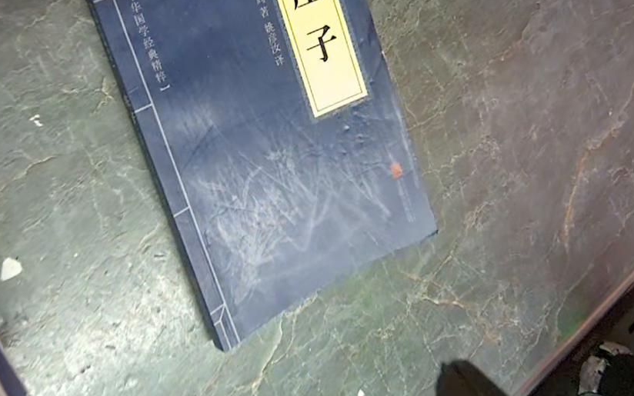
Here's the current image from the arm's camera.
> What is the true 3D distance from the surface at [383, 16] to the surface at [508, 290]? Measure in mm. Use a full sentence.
The surface at [383, 16] and the surface at [508, 290] sit about 207 mm from each other.
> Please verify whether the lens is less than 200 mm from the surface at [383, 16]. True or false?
false
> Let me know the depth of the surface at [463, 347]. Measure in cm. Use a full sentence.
In camera coordinates, the surface at [463, 347] has a depth of 39.6 cm.
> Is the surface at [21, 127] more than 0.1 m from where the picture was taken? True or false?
true
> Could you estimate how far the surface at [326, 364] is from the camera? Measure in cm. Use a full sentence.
From the viewpoint of this photo, the surface at [326, 364] is 32.2 cm away.
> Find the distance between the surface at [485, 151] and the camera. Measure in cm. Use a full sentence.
The camera is separated from the surface at [485, 151] by 39.0 cm.
